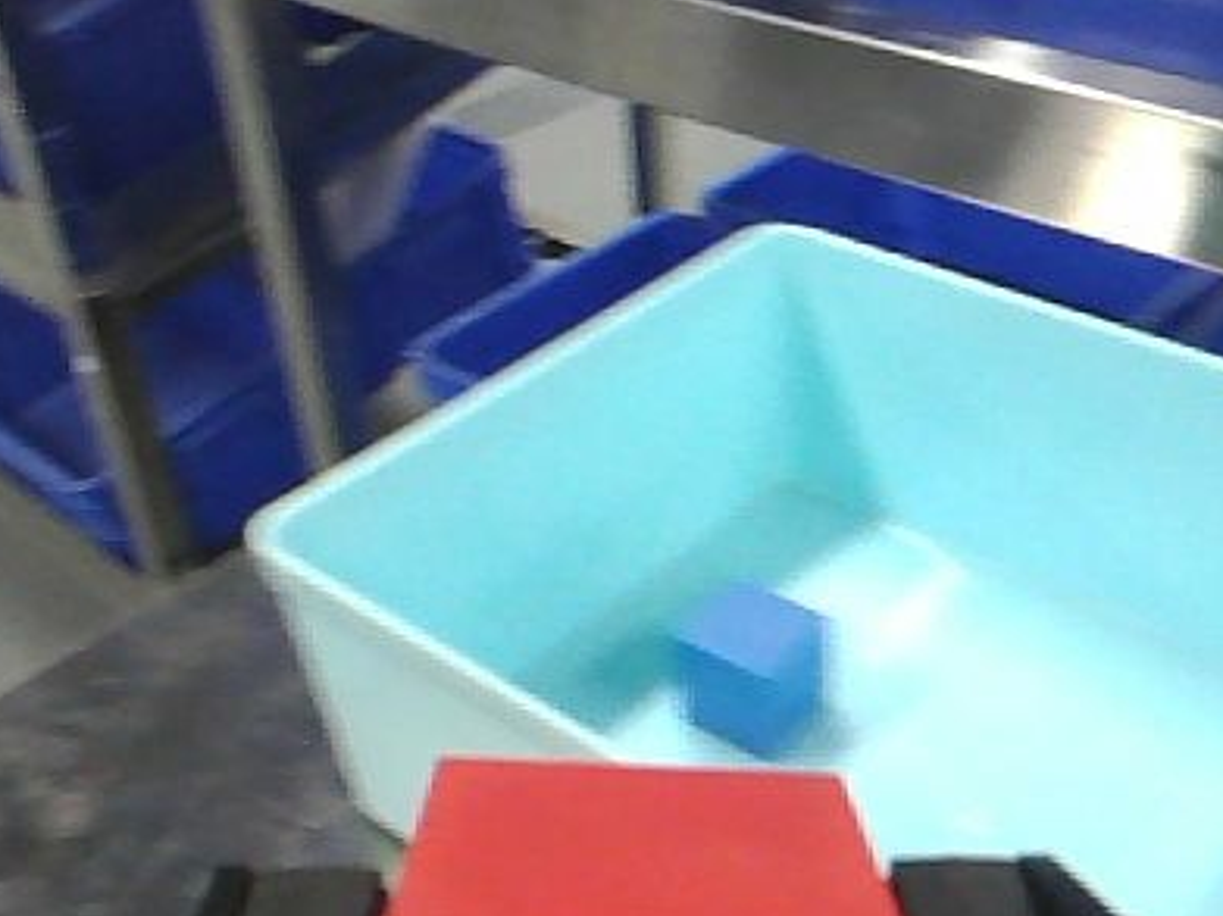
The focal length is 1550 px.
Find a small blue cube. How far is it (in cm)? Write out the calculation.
Pixel: (752, 664)
Endpoints: (677, 672), (830, 672)
Apparent size = 830 − 677 = 153 px
True size ≈ 4.6 cm
Distance = focal length × true size / apparent size = 1550 × 4.6 / 153 = 46.6 cm
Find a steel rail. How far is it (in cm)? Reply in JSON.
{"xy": [880, 117], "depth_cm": 61.8}
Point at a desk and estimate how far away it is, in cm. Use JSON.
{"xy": [17, 848], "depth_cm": 49.8}
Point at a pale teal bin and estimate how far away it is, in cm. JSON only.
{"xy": [430, 676], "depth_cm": 38.0}
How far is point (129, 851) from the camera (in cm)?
49.4
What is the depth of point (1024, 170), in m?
0.575
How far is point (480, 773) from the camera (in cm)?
11.8
